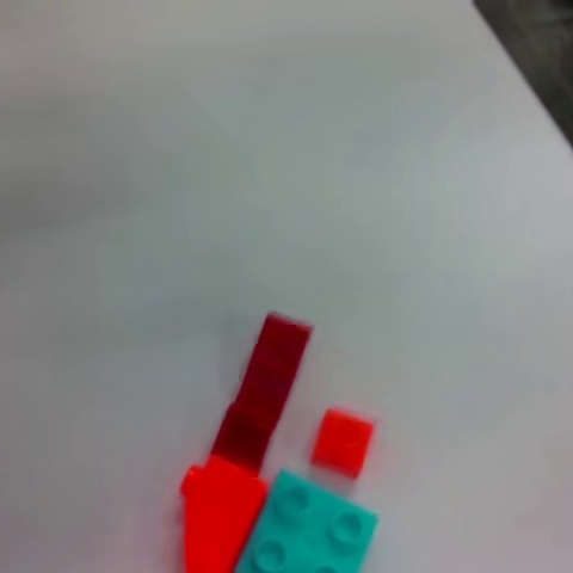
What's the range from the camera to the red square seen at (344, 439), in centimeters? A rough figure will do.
It's 22cm away.
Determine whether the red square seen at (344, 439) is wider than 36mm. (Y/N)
N
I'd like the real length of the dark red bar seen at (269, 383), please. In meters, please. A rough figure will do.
Maybe 0.05m.
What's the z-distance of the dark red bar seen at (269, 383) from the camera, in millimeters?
It's 224mm away.
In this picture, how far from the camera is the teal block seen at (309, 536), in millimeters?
Close to 202mm.
